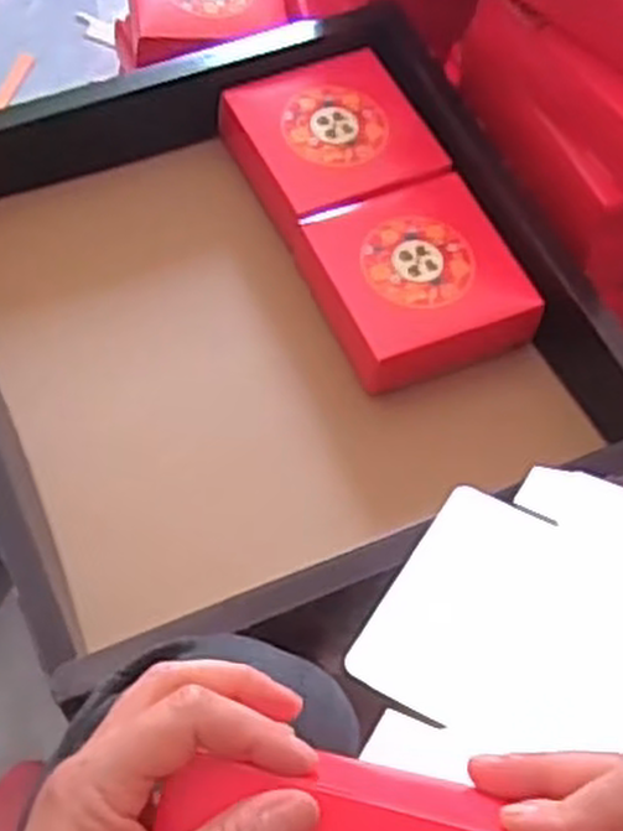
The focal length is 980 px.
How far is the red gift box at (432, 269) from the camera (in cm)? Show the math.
Edges: (322, 315), (509, 249)
Actual span ≈ 14.2 cm
Span in the image = √((509 − 322)² + (315 − 249)²) = 198 px
Depth = focal length × actual span ÷ span in the image = 980 × 14.2 ÷ 198 = 70.3 cm
